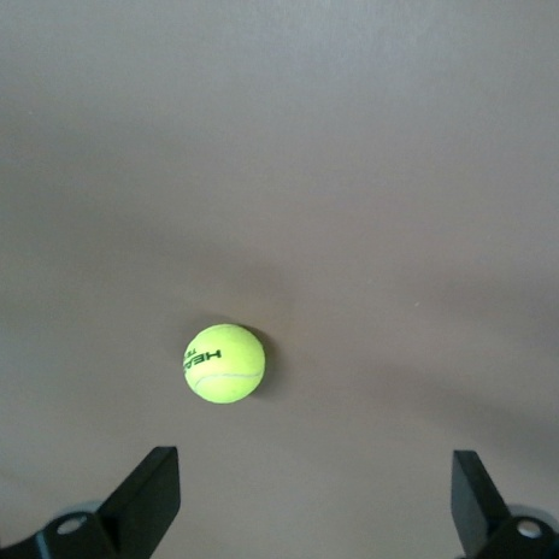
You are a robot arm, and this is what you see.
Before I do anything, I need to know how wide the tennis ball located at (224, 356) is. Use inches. That'd be about 2.6in.
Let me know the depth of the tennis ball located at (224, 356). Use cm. 37.2cm.
